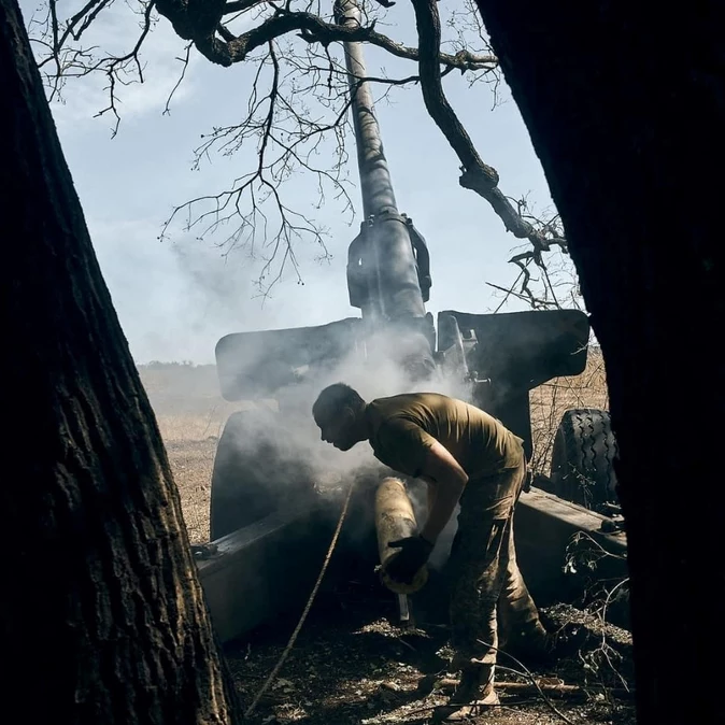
**Do you think the olive green t-shirt near (443,427) or point (74,308) is closer to the camera?**
point (74,308)

**Please tell me the depth of the camouflage trousers near (487,573) as seen from the camera. [m]**
4.39

**depth of the rope near (306,608)
[m]**
4.23

